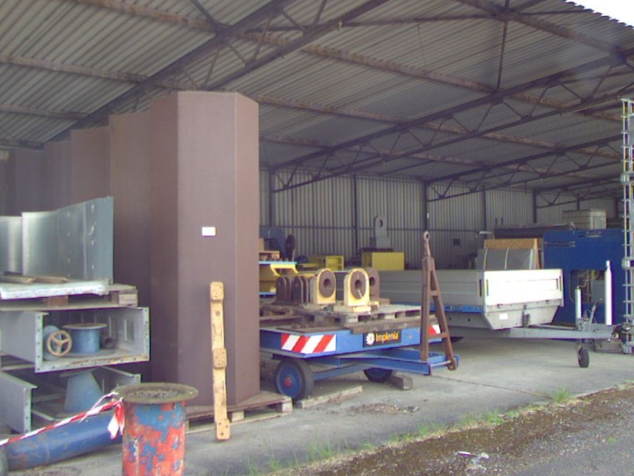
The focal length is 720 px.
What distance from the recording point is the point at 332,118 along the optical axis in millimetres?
18327

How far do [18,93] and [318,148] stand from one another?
966cm

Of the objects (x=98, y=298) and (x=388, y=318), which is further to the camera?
(x=388, y=318)

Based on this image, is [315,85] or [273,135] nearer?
[315,85]

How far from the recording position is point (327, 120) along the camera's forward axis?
60.9 ft

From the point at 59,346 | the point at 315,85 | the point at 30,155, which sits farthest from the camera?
the point at 315,85

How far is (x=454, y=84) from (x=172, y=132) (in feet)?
38.5

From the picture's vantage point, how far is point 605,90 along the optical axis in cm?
1812

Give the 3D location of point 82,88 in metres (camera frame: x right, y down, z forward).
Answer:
(-4.74, -2.90, 14.29)

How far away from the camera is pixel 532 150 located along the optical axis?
25.0m

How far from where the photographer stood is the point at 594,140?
23017 mm

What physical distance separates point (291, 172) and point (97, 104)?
7.78 m

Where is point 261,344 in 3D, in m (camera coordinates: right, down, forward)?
(-0.53, 0.98, 6.85)

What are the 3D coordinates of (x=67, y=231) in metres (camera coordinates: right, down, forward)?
(-2.17, -0.06, 6.16)

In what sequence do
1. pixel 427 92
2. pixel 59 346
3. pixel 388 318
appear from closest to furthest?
pixel 59 346
pixel 388 318
pixel 427 92

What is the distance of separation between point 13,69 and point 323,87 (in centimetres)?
640

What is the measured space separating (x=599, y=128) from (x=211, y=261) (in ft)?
63.3

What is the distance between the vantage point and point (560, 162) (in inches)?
1096

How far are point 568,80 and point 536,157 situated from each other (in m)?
10.2

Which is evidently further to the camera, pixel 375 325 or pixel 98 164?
pixel 98 164

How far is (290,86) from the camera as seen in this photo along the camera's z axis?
15.5 m

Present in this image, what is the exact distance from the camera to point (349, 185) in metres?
25.4

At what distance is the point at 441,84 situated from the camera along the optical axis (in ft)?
53.8
